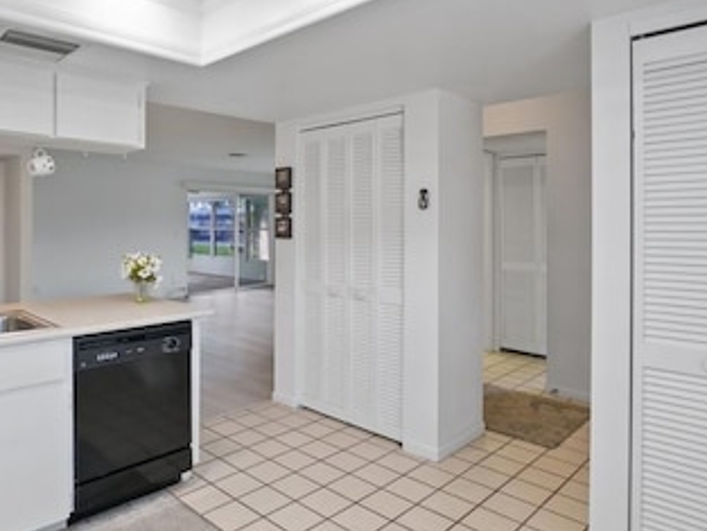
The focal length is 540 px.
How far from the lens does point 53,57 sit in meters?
2.36

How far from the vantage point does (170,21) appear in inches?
93.6

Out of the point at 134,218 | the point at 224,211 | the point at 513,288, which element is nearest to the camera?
the point at 513,288

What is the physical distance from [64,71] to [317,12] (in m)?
1.47

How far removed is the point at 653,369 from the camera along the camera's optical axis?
227cm

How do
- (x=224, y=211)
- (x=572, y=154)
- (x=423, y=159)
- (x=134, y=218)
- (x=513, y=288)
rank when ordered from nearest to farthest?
(x=423, y=159) < (x=572, y=154) < (x=513, y=288) < (x=134, y=218) < (x=224, y=211)

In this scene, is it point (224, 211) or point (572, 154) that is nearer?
point (572, 154)

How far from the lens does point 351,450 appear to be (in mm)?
3478

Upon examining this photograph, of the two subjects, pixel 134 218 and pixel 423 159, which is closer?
pixel 423 159

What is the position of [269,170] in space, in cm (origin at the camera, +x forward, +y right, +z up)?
(1010, -171, 188)

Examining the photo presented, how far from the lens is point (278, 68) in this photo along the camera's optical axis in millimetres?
2711

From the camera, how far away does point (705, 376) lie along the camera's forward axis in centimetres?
217

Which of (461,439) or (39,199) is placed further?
(39,199)

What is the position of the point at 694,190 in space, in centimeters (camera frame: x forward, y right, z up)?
(213, 119, 29)

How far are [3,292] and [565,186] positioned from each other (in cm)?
629

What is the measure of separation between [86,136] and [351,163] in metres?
1.74

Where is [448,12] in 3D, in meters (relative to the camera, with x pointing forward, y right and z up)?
(2.07, 0.34, 0.99)

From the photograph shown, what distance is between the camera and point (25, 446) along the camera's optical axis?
2211mm

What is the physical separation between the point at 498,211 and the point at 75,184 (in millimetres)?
5574

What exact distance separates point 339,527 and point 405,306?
1.35m

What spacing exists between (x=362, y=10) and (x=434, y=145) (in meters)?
1.35

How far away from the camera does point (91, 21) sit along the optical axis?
6.86 ft

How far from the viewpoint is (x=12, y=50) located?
87.9 inches
